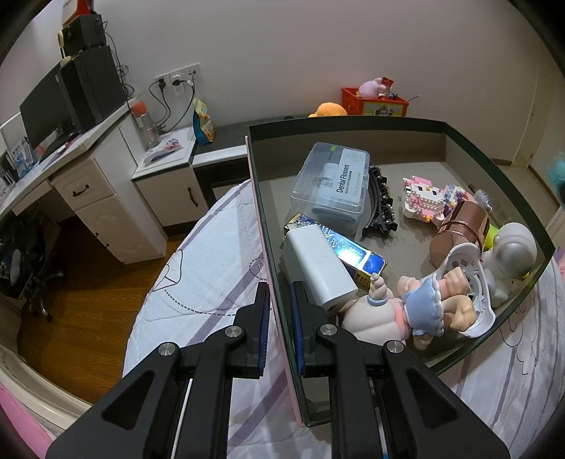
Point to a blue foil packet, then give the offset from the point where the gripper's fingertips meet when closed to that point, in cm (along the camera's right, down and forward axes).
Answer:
[357, 252], offset (5.6, -2.1, 1.5)

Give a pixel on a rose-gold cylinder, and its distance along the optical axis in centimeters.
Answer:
[459, 226], 11.8 centimeters

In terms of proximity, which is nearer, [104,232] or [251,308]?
[251,308]

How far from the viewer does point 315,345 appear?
0.07 m

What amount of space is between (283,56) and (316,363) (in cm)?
118.7

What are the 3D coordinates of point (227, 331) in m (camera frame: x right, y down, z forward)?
(-0.019, 0.038, 0.076)

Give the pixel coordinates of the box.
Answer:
(263, 226)

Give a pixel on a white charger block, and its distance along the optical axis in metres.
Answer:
[318,268], 0.113 metres

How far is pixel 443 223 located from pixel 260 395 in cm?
17.8

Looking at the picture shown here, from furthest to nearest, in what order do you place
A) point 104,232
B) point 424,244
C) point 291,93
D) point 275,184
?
point 291,93
point 104,232
point 275,184
point 424,244

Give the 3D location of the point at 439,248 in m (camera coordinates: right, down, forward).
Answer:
(0.122, 0.012, 0.130)

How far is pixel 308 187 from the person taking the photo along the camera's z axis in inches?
6.51

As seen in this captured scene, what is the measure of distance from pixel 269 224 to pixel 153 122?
1111 millimetres

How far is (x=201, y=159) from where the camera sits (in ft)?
2.83

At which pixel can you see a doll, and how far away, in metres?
[417, 311], 0.087 metres

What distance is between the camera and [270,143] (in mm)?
210

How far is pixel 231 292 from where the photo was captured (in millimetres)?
153

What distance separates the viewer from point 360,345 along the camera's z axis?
0.07 meters

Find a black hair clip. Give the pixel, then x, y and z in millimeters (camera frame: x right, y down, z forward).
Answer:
(381, 201), at (93, -28, 177)

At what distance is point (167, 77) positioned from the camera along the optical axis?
0.78 meters

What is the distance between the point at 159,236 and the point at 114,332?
574mm

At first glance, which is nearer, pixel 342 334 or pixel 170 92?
pixel 342 334

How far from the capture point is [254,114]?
1.05m
